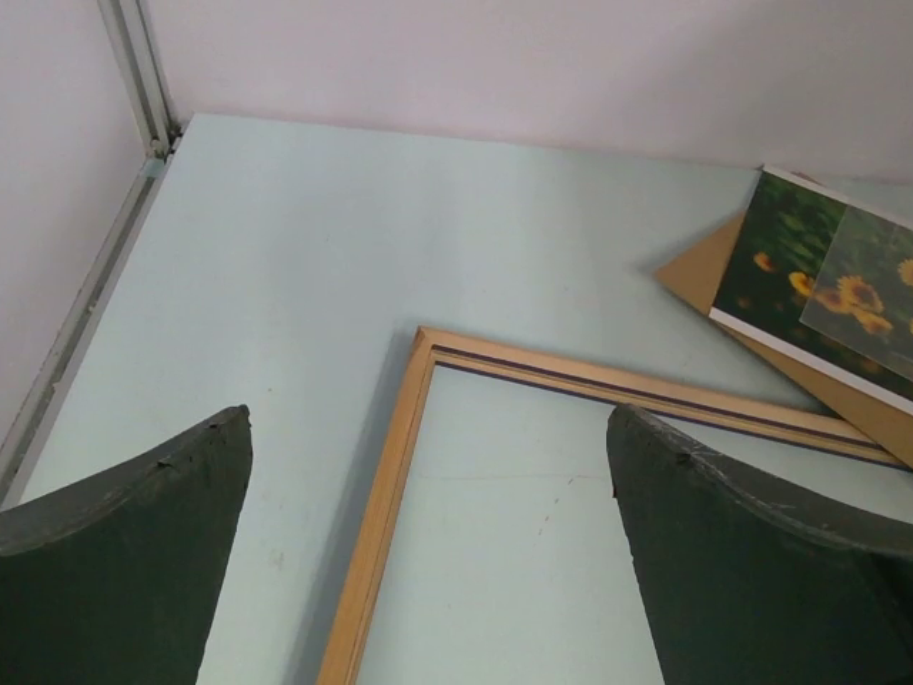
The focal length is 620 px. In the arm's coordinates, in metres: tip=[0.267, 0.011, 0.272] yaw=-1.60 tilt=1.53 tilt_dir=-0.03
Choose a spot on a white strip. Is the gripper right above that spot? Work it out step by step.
White strip: pixel (721, 317)
Spot straight below the gripper: (394, 650)
Gap right in the picture ≈ 0.266 m
Gap up in the picture ≈ 0.259 m
Picture right, in the arm's axes = (cos(yaw), sin(yaw)) = (cos(-1.60), sin(-1.60)) = (-0.029, -1.000)
Picture up, in the arm's axes = (-sin(yaw), cos(yaw)) = (1.000, -0.029)
Move = gap right × picture right + gap up × picture up = 0.266 × (-0.029, -1.000) + 0.259 × (1.000, -0.029) = (0.251, -0.274) m
New position = tip + move = (0.267, 0.011) + (0.251, -0.274) = (0.518, -0.263) m
Distance to move = √(0.251² + (-0.274)²) = 0.372 m
Lined up (within 0.02 m)? 0.372 ≥ 0.02, so no
